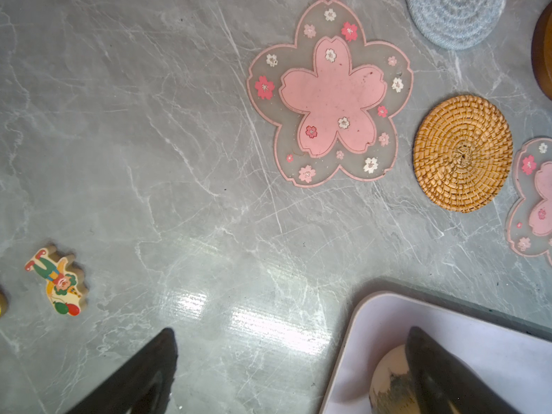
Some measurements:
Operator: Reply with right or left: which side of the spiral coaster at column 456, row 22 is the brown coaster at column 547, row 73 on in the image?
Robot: Right
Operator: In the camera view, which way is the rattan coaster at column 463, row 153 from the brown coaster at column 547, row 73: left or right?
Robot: Left
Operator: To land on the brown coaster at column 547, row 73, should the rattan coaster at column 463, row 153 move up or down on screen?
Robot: Up
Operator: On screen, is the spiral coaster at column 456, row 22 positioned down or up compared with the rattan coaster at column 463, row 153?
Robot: Up
